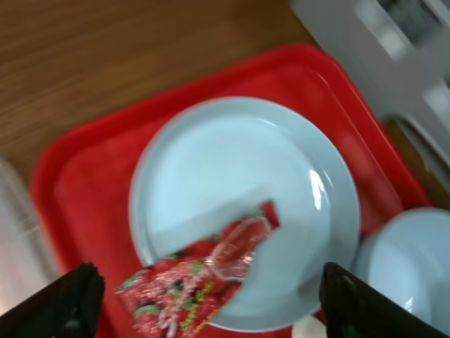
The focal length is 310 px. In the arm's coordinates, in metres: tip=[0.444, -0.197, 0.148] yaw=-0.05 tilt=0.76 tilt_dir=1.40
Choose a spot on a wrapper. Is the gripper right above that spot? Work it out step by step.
Wrapper: pixel (202, 268)
Spot straight below the gripper: (188, 268)
Error right in the picture: about 0.010 m
Error up in the picture: about 0.000 m
Picture right, in the arm's axes = (cos(yaw), sin(yaw)) = (cos(-0.05), sin(-0.05)) = (0.999, -0.050)
Picture up, in the arm's axes = (-sin(yaw), cos(yaw)) = (0.050, 0.999)
Move = error right * picture right + error up * picture up = 0.010 * (0.999, -0.050) + 0.000 * (0.050, 0.999) = (0.010, -0.001) m
Goal = tip + move = (0.444, -0.197) + (0.010, -0.001) = (0.454, -0.198) m
Length of the move = sqrt(0.010^2 + (-0.001)^2) = 0.010 m
Lined up (within 0.02 m)? 0.010 < 0.02, so yes
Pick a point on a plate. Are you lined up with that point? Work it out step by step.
Plate: pixel (230, 169)
Spot straight below the gripper: (188, 268)
Error right in the picture: about 0.034 m
Error up in the picture: about 0.083 m
Picture right, in the arm's axes = (cos(yaw), sin(yaw)) = (cos(-0.05), sin(-0.05)) = (0.999, -0.050)
Picture up, in the arm's axes = (-sin(yaw), cos(yaw)) = (0.050, 0.999)
Move = error right * picture right + error up * picture up = 0.034 * (0.999, -0.050) + 0.083 * (0.050, 0.999) = (0.038, 0.081) m
Goal = tip + move = (0.444, -0.197) + (0.038, 0.081) = (0.482, -0.116) m
Length of the move = sqrt(0.038^2 + 0.081^2) = 0.089 m
Lined up (within 0.02 m)? 0.089 >= 0.02, so no
